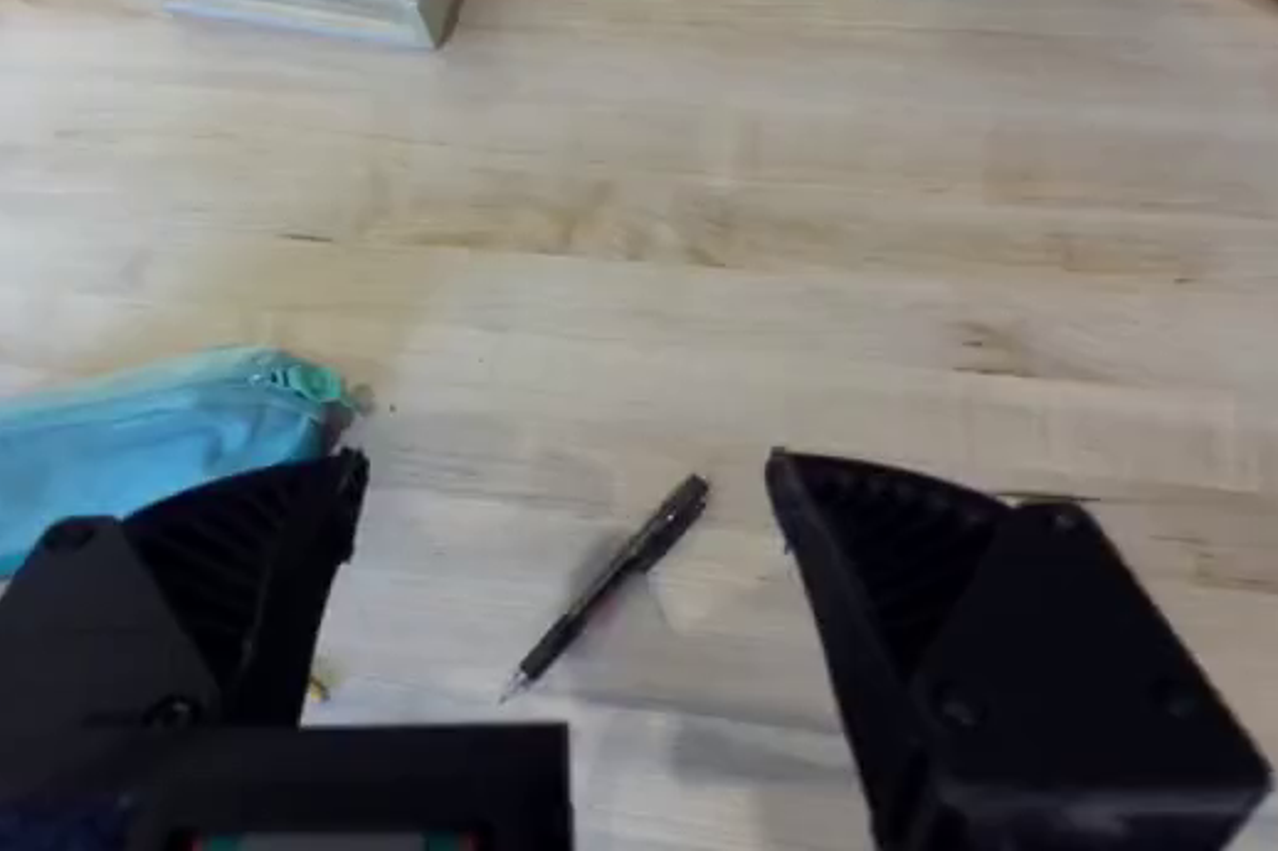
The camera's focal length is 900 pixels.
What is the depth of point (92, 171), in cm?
54.7
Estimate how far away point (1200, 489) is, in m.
0.423
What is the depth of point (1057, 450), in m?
0.436
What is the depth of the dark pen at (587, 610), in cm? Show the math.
Real span: about 14.5 cm
Edges: (507, 699), (705, 482)
Apparent span = sqrt((705 - 507)^2 + (699 - 482)^2) = 294 px
Distance = focal length * real span / apparent span = 900 * 14.5 / 294 = 44.4 cm
